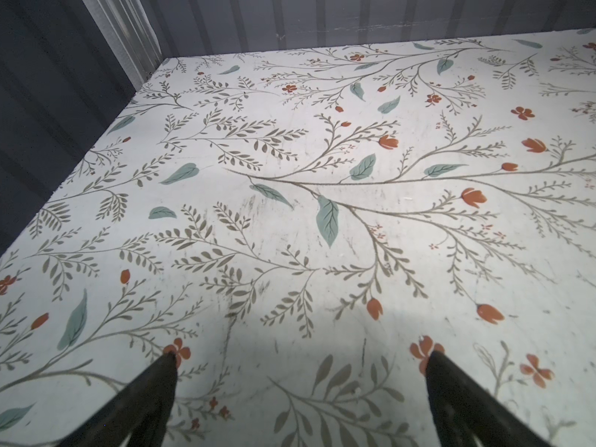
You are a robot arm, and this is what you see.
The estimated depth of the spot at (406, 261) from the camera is 147 mm.
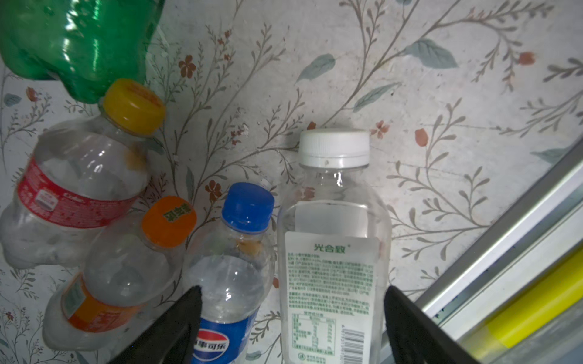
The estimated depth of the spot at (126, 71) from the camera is 133 mm.
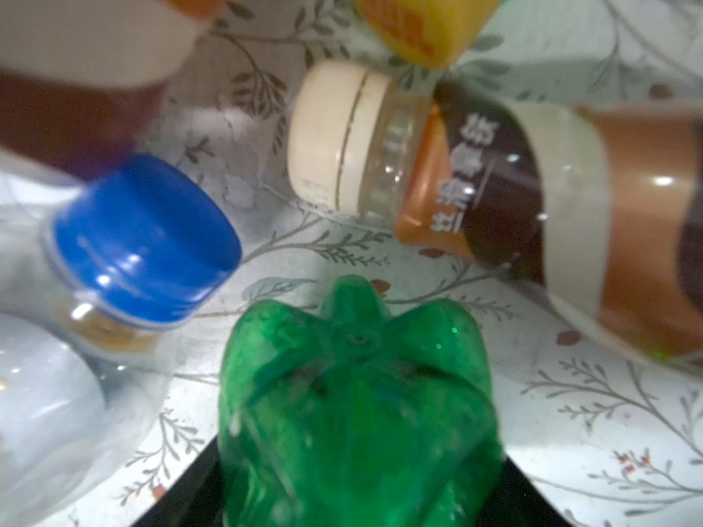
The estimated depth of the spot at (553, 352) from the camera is 107 mm.
